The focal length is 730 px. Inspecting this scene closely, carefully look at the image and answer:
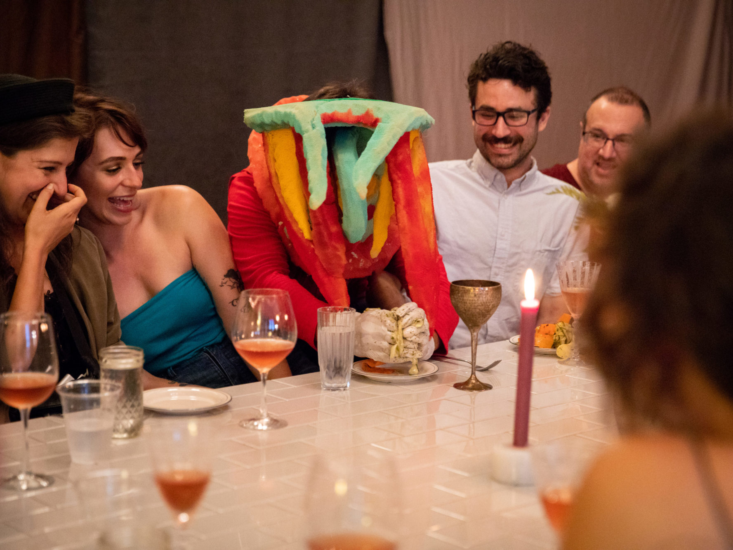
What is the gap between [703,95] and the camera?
423 cm

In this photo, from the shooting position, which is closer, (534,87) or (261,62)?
(534,87)

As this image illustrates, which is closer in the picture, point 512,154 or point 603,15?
point 512,154

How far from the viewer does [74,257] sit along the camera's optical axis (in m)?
1.95

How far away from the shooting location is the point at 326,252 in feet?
6.53

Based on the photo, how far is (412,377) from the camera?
1.64 meters

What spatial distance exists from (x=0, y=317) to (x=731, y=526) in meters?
1.00

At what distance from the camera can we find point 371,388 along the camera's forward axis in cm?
162

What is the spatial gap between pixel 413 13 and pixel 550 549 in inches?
133

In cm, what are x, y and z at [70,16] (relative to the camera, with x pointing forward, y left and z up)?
(305, 123, 107)

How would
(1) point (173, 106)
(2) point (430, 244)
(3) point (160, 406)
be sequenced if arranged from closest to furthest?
(3) point (160, 406)
(2) point (430, 244)
(1) point (173, 106)

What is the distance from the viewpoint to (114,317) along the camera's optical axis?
202 cm

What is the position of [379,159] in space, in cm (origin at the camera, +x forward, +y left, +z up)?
(182, -3, 28)

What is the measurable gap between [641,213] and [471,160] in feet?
8.24

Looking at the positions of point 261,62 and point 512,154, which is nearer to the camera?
point 512,154

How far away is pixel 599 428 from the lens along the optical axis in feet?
4.51

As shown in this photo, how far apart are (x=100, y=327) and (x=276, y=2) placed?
7.09ft

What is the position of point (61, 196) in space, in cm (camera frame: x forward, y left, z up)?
(195, 81, 21)

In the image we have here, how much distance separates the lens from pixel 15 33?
2.95 metres

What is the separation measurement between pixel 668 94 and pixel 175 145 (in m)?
2.81

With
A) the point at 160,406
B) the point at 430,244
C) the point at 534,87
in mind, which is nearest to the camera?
the point at 160,406

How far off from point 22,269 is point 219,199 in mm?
1809

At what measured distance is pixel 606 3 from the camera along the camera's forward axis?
4.10 meters
